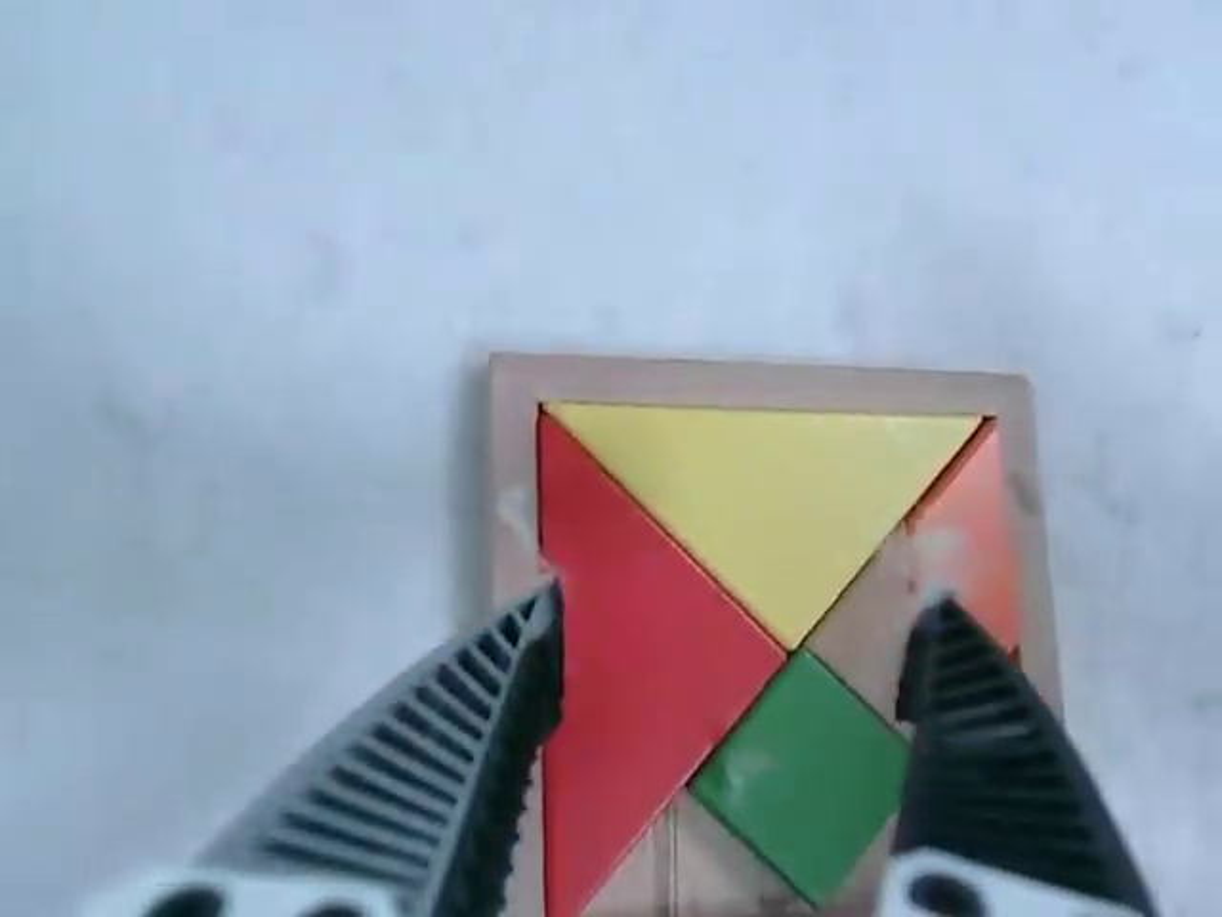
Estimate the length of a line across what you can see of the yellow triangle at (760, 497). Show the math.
Actual span ≈ 4.1 cm
Opposite edges: (757, 620), (763, 408)
Apparent span = √((763 − 757)² + (620 − 408)²) = 212 px
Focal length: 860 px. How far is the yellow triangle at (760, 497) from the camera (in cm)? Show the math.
Distance from the camera = focal length × actual span ÷ apparent span = 860 × 4.1 ÷ 212 = 16.6 cm
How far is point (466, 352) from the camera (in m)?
0.171
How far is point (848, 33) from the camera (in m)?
0.201
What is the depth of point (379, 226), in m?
0.171
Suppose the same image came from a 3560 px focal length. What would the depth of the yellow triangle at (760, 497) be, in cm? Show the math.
Distance from the camera = focal length × actual span ÷ apparent span = 3560 × 4.1 ÷ 212 = 68.8 cm
